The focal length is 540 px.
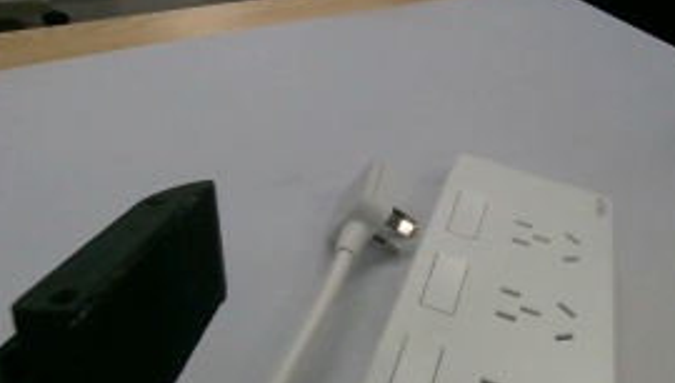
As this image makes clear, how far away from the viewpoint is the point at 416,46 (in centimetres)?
43.7

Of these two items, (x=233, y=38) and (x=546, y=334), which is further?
(x=233, y=38)

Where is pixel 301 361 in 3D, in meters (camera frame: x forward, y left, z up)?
(0.196, 0.012, -0.060)

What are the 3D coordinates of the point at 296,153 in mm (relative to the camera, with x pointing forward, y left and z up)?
(315, 23, 22)

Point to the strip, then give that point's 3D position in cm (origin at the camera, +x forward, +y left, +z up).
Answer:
(498, 334), at (20.0, -6.1, -5.4)

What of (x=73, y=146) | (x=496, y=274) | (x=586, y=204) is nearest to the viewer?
(x=496, y=274)

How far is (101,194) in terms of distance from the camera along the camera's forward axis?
280 mm

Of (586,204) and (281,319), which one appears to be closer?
(281,319)

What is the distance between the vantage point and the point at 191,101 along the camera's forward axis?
1.138 ft

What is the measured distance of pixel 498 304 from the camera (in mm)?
210

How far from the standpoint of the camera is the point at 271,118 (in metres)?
0.340

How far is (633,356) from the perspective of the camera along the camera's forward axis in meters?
0.224

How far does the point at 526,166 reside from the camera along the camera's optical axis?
324 millimetres

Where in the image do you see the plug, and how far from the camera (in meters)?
(378,206), 0.238 meters

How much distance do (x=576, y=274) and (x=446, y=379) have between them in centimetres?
8.2

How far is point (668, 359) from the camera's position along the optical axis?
22.4 cm

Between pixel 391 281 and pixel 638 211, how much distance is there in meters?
0.162

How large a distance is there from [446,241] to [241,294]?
0.297 feet

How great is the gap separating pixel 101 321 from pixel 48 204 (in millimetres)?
229
